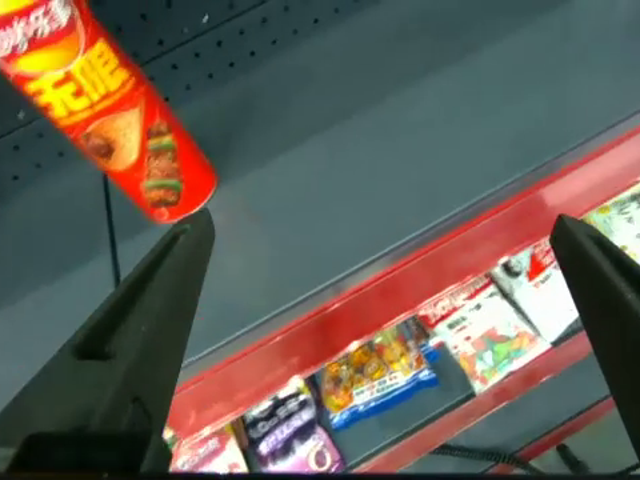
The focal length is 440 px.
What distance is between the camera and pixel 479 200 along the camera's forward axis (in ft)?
0.91

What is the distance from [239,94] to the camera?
44.8 centimetres

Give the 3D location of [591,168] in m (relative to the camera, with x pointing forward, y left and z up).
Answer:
(0.270, -0.176, 0.046)

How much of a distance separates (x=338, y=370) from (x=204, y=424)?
1.257ft

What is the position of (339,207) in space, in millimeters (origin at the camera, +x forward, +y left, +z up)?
(313, -15, 23)

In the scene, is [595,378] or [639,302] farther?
[595,378]

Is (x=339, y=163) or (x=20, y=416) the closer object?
(x=20, y=416)

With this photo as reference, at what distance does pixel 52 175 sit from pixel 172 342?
0.44 meters

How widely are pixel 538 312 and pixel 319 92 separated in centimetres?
45.4

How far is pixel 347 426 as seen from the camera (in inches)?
24.47

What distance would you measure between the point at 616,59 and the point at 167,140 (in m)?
0.34

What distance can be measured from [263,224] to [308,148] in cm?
8.0

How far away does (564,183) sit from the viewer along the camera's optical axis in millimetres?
270

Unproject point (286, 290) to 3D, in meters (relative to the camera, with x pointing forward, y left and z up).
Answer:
(0.285, 0.021, -0.033)

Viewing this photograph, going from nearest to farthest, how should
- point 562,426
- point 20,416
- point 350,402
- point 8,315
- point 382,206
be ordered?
point 20,416 → point 382,206 → point 8,315 → point 350,402 → point 562,426

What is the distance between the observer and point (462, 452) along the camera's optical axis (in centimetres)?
91.4

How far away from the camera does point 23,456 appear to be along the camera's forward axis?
0.06 metres

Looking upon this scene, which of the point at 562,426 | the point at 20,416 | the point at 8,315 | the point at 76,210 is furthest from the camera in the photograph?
the point at 562,426

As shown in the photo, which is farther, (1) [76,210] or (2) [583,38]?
(1) [76,210]

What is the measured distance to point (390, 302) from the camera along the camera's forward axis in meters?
0.27

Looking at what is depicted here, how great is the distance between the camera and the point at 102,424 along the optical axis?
7.0cm

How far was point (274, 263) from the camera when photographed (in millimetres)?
302

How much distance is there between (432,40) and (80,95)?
0.962 feet
